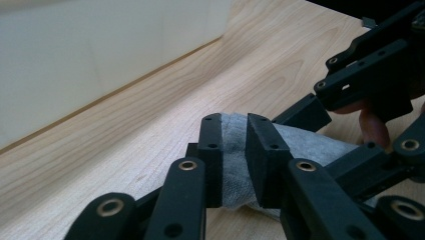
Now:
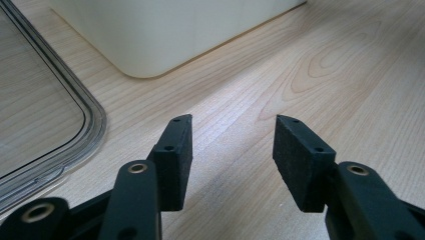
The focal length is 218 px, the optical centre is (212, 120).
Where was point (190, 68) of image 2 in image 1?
[8, 160]
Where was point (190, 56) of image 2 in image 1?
[5, 143]
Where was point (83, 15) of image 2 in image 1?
out of view
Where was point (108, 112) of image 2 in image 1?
out of view
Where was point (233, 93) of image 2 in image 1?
[63, 205]
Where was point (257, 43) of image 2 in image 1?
[138, 102]
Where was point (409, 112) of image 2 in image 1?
hidden
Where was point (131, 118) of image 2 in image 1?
out of view
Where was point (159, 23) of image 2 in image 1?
out of view
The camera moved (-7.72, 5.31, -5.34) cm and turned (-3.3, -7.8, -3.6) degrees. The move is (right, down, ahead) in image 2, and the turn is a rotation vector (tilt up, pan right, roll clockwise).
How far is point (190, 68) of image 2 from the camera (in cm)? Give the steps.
In image 1: (8, 160)
Lens distortion: small
Corrected for the turn = (8, 160) rotated by (3.3, 7.8, 3.6) degrees = (57, 133)
Shift in x = 57 - 190 = -133 px
Pixels from centre = 57 - 212 = -155 px
Depth = (focal length * move right - pixels from centre * move ahead) / shift = (218 * (-7.72) - (-155) * (-5.34)) / (-133) = (-1682.96 - 827.7) / (-133) = -2510.66 / (-133) = 18.9 cm
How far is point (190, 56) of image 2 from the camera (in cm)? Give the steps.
In image 1: (5, 143)
Lens distortion: small
Corrected for the turn = (5, 143) rotated by (3.3, 7.8, 3.6) degrees = (55, 118)
Shift in x = 55 - 190 = -135 px
Pixels from centre = 55 - 212 = -157 px
Depth = (focal length * move right - pixels from centre * move ahead) / shift = (218 * (-7.72) - (-157) * (-5.34)) / (-135) = (-1682.96 - 838.38) / (-135) = -2521.34 / (-135) = 18.7 cm
